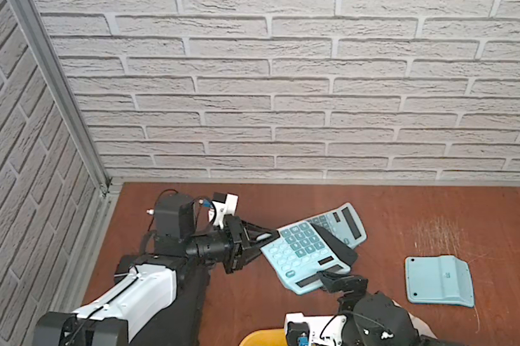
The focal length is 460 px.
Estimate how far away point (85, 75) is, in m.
1.03
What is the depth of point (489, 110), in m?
1.10
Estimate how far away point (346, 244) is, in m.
1.07
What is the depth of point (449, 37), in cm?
95.6
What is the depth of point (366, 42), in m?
0.97
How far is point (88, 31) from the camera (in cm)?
95.0
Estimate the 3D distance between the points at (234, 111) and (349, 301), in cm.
60.4
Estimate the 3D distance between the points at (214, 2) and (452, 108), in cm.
58.3
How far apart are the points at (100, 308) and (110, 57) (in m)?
0.68
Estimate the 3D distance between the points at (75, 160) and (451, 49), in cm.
91.4
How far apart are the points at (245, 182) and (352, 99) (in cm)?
36.7
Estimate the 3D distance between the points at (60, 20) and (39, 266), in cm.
51.0
